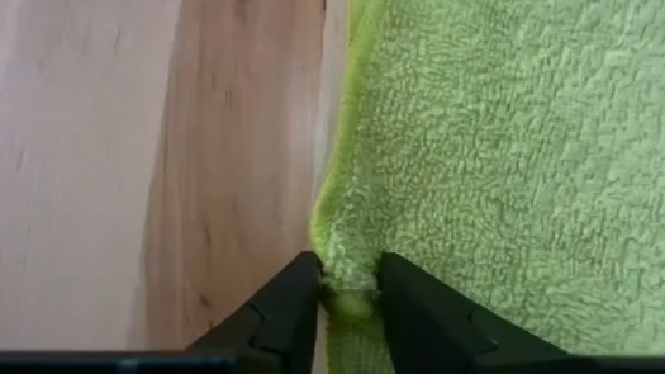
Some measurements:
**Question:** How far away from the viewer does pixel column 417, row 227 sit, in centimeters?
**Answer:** 11.5 centimeters

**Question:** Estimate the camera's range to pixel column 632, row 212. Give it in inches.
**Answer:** 4.7 inches

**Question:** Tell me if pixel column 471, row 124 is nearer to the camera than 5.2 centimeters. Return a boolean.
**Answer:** false

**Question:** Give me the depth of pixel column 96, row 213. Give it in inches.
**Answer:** 4.2 inches

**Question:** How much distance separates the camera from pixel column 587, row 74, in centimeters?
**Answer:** 12.5 centimeters

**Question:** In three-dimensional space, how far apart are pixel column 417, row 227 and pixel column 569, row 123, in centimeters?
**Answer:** 5.5 centimeters

